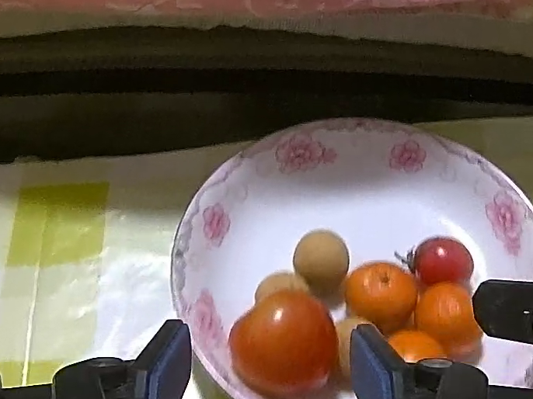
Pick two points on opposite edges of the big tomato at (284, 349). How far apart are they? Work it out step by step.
Physical span ≈ 4.2 cm
Opposite edges: (274, 292), (293, 398)
Apparent span = √((293 − 274)² + (398 − 292)²) = 108 px
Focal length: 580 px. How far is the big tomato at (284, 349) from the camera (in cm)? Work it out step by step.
Depth = focal length × physical span / apparent span = 580 × 4.2 / 108 = 22.6 cm
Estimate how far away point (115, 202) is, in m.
0.315
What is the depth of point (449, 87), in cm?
32.5
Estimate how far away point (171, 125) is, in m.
0.366
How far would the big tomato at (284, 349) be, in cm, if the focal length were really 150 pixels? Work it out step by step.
Depth = focal length × physical span / apparent span = 150 × 4.2 / 108 = 5.8 cm
